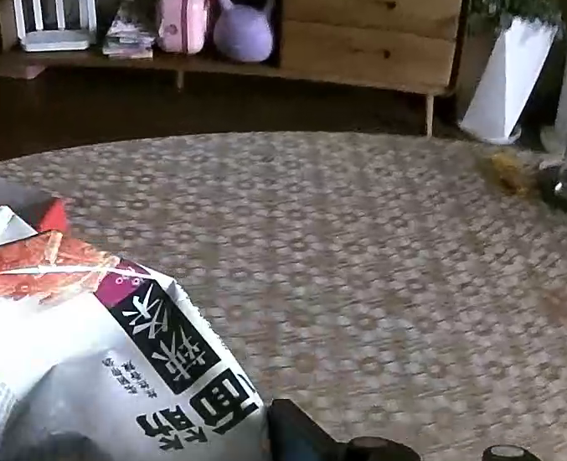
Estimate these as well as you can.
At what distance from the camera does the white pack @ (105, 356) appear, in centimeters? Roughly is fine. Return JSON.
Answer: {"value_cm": 13}
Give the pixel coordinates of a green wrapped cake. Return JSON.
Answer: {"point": null}
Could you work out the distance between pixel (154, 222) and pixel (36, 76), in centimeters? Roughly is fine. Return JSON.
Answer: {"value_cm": 167}
